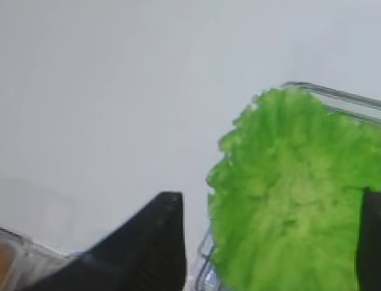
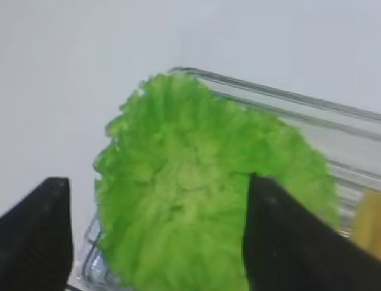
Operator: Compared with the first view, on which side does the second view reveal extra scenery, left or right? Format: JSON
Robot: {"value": "right"}
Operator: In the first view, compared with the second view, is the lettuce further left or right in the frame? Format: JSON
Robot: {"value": "right"}
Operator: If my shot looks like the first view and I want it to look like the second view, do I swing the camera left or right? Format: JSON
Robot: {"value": "right"}
